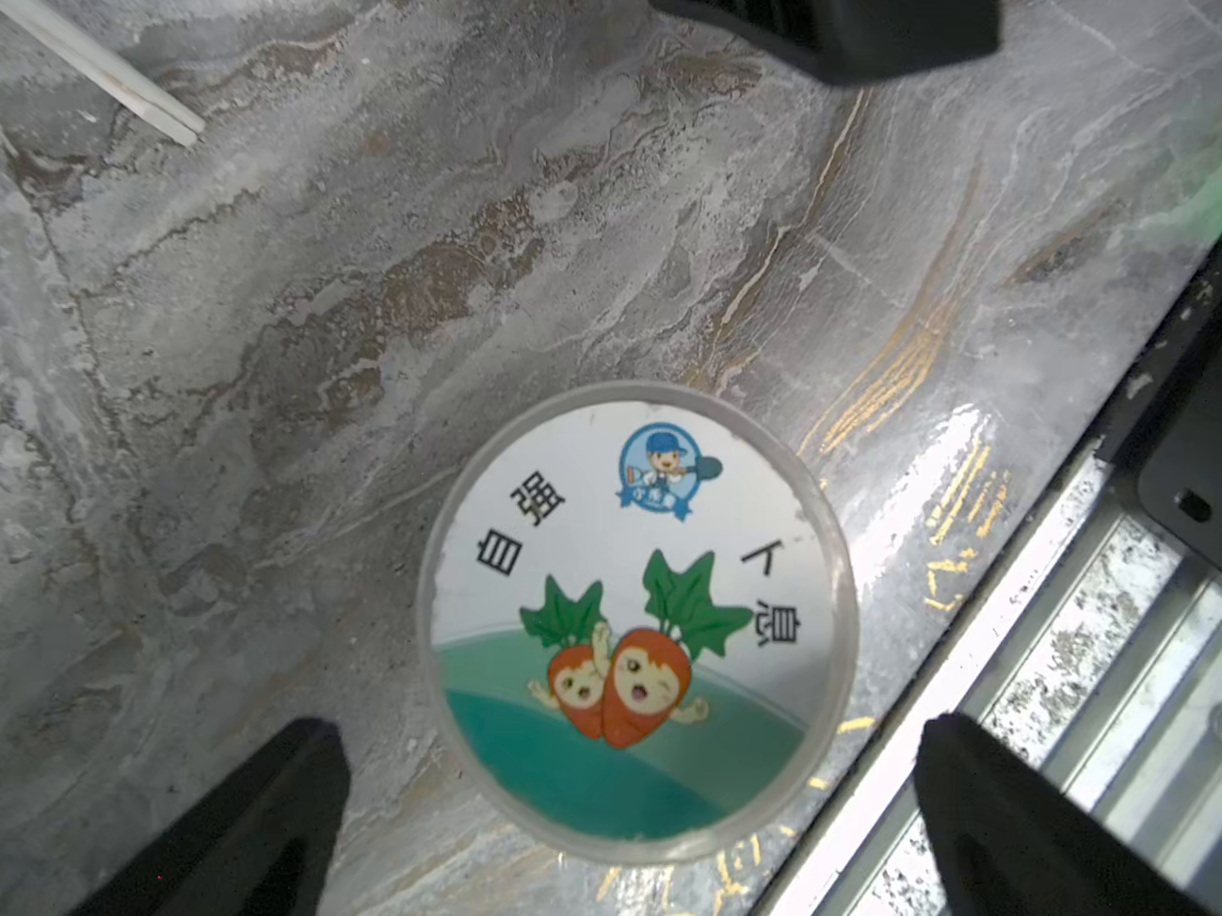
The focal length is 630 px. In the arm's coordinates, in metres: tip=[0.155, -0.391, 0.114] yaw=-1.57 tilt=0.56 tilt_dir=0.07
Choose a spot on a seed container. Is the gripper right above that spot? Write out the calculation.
Seed container: pixel (635, 622)
Spot straight below the gripper: (636, 704)
Gap right in the picture ≈ 0.000 m
Gap up in the picture ≈ 0.013 m
Picture right, in the arm's axes = (cos(yaw), sin(yaw)) = (cos(-1.57), sin(-1.57)) = (0.001, -1.000)
Picture up, in the arm's axes = (-sin(yaw), cos(yaw)) = (1.000, 0.001)
Move = gap right × picture right + gap up × picture up = 0.000 × (0.001, -1.000) + 0.013 × (1.000, 0.001) = (0.013, 0.000) m
Target = tip + move = (0.155, -0.391) + (0.013, 0.000) = (0.168, -0.391) m
Length of the move = √(0.013² + 0.000²) = 0.013 m
Lined up (within 0.02 m)? 0.013 < 0.02, so yes
